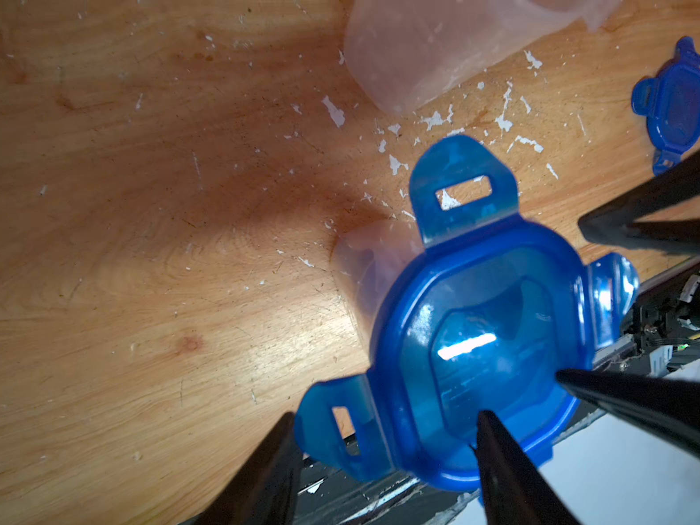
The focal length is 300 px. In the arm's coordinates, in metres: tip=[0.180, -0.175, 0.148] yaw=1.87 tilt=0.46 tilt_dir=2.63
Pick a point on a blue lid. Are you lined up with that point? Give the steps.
Blue lid: at (670, 98)
Going straight down, the gripper lands at: (390, 425)
Error right in the picture ~ 0.347 m
Error up in the picture ~ 0.166 m
Picture right, in the arm's axes = (cos(yaw), sin(yaw)) = (cos(1.87), sin(1.87)) = (-0.295, 0.956)
Picture up, in the arm's axes = (-sin(yaw), cos(yaw)) = (-0.956, -0.295)
Move = error right * picture right + error up * picture up = 0.347 * (-0.295, 0.956) + 0.166 * (-0.956, -0.295) = (-0.261, 0.283) m
Goal = tip + move = (0.180, -0.175) + (-0.261, 0.283) = (-0.081, 0.108) m
Length of the move = sqrt((-0.261)**2 + 0.283**2) = 0.385 m
Lined up (within 0.02 m)? 0.385 >= 0.02, so no
